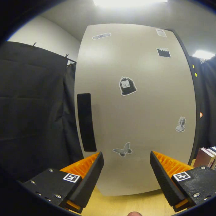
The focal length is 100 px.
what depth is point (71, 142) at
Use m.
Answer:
about 0.939 m
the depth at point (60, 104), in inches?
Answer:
about 41.6 in
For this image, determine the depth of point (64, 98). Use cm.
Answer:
about 110.0 cm
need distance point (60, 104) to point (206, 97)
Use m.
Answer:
about 1.498 m
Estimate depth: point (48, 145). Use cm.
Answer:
about 79.0 cm
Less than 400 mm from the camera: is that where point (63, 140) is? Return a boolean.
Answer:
false
